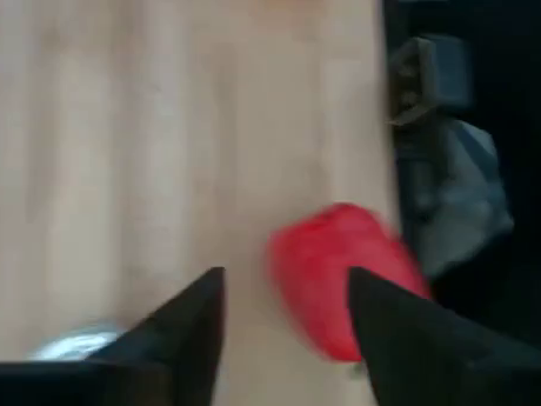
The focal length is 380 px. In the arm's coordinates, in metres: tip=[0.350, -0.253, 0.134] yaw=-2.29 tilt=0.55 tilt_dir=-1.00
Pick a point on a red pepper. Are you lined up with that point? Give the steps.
Red pepper: at (340, 239)
Going straight down, the gripper lands at: (228, 280)
Error right in the image: about 0.057 m
Error up in the image: about 0.022 m
Image right, in the arm's axes = (cos(yaw), sin(yaw)) = (cos(-2.29), sin(-2.29)) = (-0.659, -0.752)
Image up, in the arm's axes = (-sin(yaw), cos(yaw)) = (0.752, -0.659)
Move = error right * image right + error up * image up = 0.057 * (-0.659, -0.752) + 0.022 * (0.752, -0.659) = (-0.021, -0.057) m
Goal = tip + move = (0.350, -0.253) + (-0.021, -0.057) = (0.329, -0.310) m
Length of the move = sqrt((-0.021)^2 + (-0.057)^2) = 0.061 m
Lined up (within 0.02 m)? 0.061 >= 0.02, so no
